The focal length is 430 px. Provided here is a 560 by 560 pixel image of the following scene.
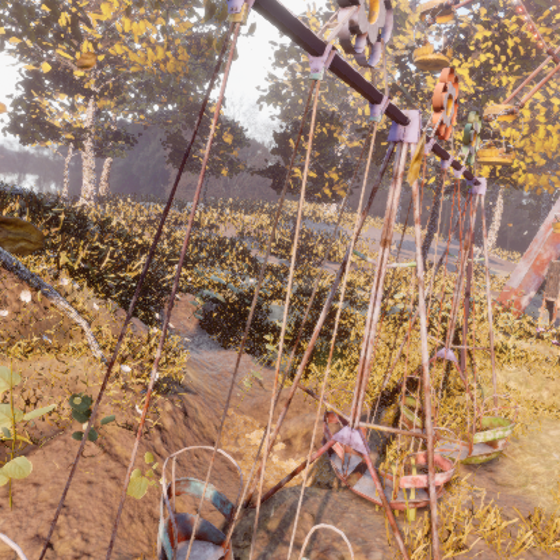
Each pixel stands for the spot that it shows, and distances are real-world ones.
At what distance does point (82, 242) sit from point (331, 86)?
54002mm

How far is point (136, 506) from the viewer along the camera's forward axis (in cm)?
739

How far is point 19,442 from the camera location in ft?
24.3

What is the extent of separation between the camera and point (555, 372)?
13.8 meters

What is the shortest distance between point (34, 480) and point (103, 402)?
1512 millimetres

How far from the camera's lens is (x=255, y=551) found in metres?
6.65

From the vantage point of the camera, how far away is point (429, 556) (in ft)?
21.6

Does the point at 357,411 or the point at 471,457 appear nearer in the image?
the point at 357,411

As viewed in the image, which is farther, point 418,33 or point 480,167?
point 418,33

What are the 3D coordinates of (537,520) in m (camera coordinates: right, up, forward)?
(4.39, -4.01, 7.62)

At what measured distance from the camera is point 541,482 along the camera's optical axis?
30.2 feet

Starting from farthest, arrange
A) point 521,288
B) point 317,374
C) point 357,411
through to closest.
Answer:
1. point 521,288
2. point 317,374
3. point 357,411

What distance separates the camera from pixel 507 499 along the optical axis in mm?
8304

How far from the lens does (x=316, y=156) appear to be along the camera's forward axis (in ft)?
134

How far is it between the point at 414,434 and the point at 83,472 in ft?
16.9

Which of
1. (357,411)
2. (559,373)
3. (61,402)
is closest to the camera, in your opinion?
(357,411)

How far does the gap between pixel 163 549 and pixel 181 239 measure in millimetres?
27138

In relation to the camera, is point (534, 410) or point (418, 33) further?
point (418, 33)

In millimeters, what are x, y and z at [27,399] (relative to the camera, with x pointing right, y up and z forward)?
(-4320, -1997, 7920)

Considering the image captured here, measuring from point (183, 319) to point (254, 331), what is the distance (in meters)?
2.72

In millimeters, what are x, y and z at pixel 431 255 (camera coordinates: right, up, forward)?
(15973, 2749, 44640)

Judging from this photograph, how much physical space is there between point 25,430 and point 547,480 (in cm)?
989

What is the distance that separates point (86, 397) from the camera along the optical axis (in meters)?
6.72
